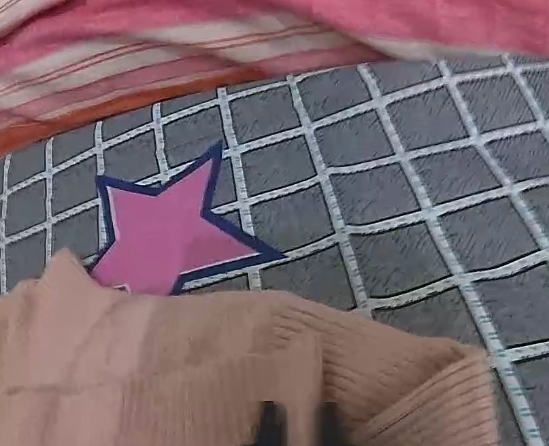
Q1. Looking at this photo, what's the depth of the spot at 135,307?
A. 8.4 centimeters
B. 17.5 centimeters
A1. B. 17.5 centimeters

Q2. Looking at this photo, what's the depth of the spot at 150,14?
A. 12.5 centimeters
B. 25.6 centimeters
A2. B. 25.6 centimeters

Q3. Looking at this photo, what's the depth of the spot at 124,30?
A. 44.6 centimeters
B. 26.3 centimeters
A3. B. 26.3 centimeters

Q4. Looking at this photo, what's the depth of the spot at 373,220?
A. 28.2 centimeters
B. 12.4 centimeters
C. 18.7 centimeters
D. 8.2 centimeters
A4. C. 18.7 centimeters

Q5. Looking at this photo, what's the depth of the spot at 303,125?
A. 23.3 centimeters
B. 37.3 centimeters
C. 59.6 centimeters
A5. A. 23.3 centimeters

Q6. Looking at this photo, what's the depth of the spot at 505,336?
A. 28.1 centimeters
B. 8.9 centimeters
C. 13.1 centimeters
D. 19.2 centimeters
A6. C. 13.1 centimeters

